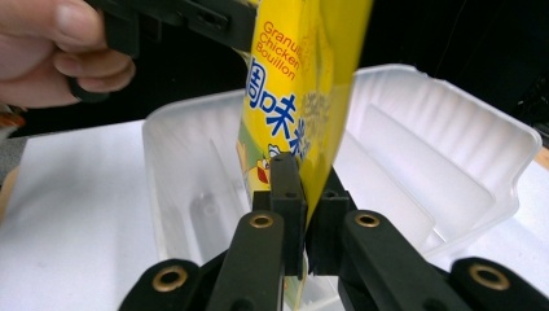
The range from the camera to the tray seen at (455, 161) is 9.1 inches.
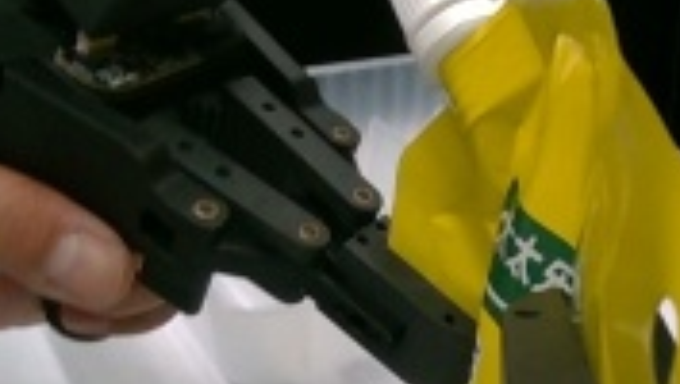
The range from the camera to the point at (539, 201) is 4.8 inches.
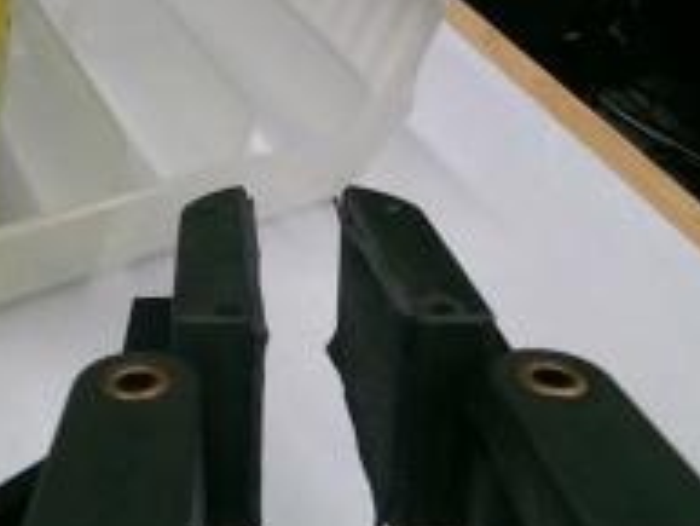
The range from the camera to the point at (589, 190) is 16.2 inches.
